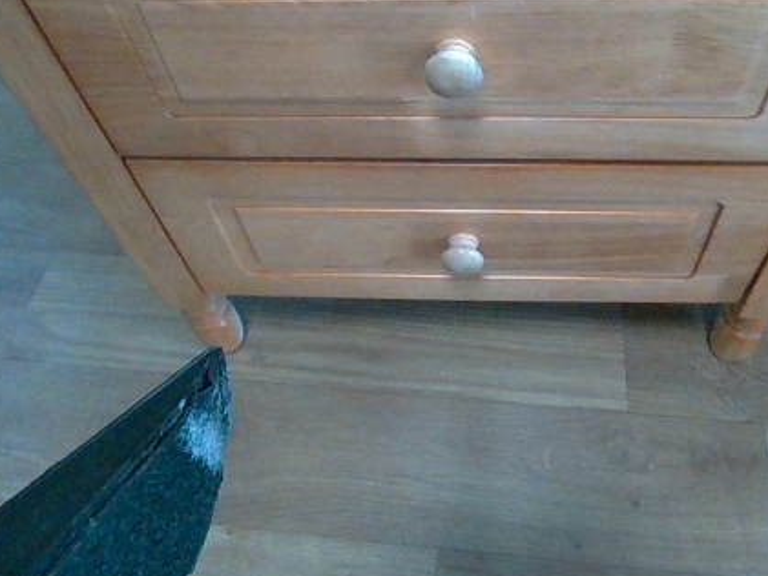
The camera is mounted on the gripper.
Please report the left/right offset of the drawer seen at (464,31) from the gripper. (in millimeters) No need to be exact.

About 5 mm to the left, I think.

